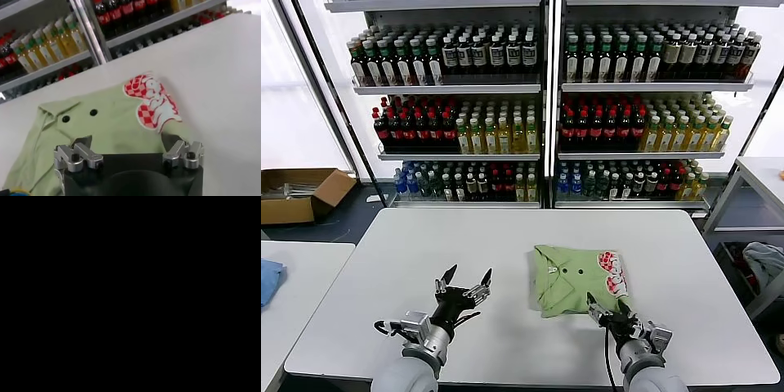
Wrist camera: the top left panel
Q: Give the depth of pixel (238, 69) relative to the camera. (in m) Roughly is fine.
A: 0.33 metres
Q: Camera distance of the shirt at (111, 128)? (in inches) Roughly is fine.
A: 11 inches
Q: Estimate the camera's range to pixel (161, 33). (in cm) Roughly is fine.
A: 127 centimetres
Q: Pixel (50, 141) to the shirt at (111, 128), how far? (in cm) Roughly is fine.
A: 11 centimetres
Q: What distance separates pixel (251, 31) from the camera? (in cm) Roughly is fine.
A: 42 centimetres
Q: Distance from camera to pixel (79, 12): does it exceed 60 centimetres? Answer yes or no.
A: yes
